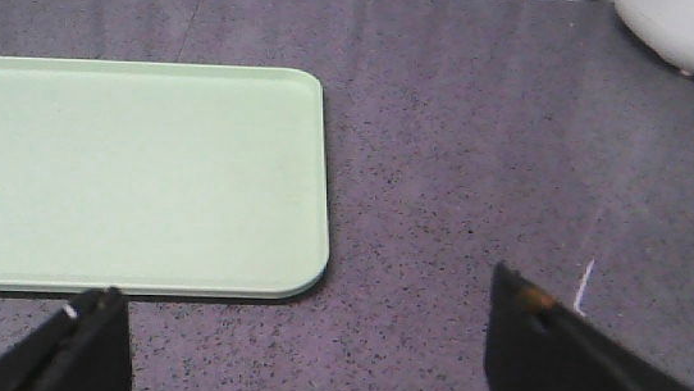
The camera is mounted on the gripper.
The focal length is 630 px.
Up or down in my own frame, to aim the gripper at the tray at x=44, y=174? In the gripper frame, the vertical direction toward the tray at x=44, y=174 is down.
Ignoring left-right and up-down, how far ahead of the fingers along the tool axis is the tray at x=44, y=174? 317 mm or so.
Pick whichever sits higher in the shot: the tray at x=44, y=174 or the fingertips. In the shot, the tray at x=44, y=174 appears higher than the fingertips.
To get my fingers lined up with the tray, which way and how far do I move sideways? 181 mm to the left to line up with the tray.
